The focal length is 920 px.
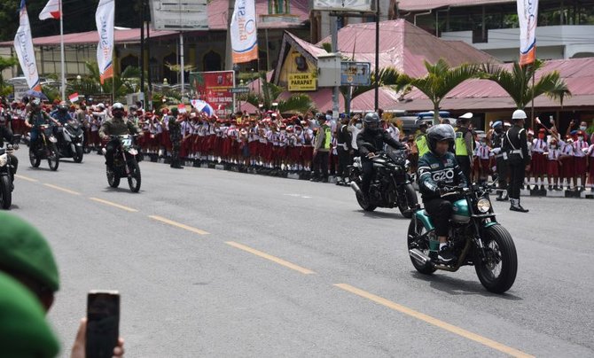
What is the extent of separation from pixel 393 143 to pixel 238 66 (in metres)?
42.1

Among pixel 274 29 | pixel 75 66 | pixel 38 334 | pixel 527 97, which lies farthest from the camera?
pixel 75 66

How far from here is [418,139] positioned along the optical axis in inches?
827

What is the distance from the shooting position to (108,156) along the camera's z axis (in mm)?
18672

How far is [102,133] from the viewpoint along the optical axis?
60.4ft

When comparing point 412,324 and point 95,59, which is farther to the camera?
point 95,59

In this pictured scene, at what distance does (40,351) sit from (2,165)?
44.1 ft

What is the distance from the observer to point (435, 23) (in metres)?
58.2

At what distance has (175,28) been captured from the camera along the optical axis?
161 ft

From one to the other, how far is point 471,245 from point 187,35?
56.0 meters

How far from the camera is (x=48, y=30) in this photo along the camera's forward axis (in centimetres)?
7838

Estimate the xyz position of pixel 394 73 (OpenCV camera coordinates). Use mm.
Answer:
(3738, -4045, 35531)

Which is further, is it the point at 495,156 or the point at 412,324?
the point at 495,156

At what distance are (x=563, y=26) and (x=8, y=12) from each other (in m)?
45.2

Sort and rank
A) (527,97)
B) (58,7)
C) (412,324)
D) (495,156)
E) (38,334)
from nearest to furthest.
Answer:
(38,334)
(412,324)
(495,156)
(527,97)
(58,7)

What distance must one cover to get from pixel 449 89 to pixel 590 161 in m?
10.4

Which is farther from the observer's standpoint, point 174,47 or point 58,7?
point 174,47

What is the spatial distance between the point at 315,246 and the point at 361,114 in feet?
45.4

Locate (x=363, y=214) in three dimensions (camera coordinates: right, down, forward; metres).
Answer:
(1.10, 0.60, 15.39)

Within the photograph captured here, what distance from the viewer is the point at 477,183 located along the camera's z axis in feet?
31.5

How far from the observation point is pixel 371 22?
50719 millimetres

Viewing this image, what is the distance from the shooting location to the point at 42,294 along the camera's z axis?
1.99 m

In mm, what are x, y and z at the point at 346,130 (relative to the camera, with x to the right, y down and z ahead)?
(1202, -1180, 22547)
